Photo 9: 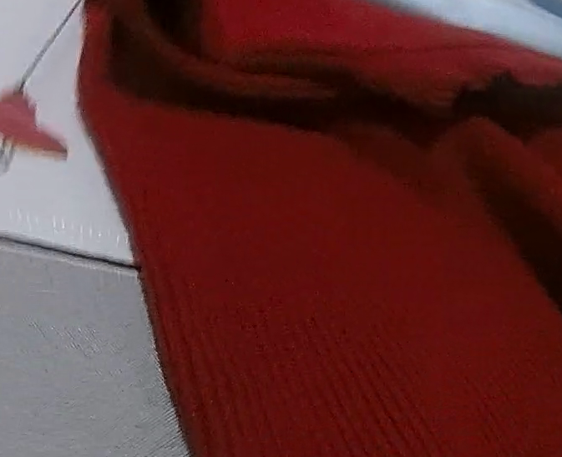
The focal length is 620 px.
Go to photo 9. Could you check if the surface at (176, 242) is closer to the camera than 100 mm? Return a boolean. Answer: false
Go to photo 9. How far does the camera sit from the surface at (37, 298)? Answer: Maybe 245 mm.
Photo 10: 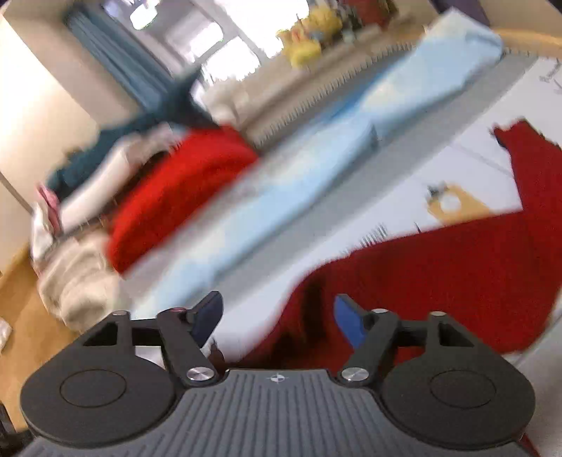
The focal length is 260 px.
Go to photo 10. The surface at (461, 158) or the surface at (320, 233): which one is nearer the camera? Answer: The surface at (461, 158) is closest.
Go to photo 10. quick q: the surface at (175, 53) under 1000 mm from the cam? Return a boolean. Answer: false
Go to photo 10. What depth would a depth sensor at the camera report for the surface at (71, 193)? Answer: I'd estimate 769 mm.
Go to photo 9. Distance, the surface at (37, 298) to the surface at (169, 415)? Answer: Roughly 77 mm in a straight line.
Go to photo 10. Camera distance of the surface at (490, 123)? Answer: I'd say 312 mm.
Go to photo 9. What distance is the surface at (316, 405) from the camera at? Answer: Maybe 223 mm.
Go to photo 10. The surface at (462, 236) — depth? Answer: Around 257 mm.
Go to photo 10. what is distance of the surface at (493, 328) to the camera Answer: 174 mm.
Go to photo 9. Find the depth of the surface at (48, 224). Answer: About 281 mm.
